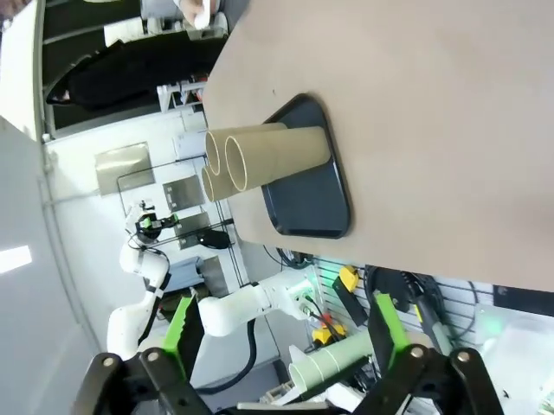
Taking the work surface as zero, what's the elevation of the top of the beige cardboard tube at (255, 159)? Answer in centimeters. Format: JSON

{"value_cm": 15.9}

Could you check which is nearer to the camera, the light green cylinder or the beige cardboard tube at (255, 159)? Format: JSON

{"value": "beige cardboard tube"}

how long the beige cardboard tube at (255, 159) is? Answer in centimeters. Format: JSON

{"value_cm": 16.6}

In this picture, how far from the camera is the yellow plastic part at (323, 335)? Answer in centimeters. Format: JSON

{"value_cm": 92.8}

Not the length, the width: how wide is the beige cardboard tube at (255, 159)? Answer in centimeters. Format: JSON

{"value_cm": 7.3}

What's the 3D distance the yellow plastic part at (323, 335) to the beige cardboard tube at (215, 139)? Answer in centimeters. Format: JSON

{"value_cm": 68.3}

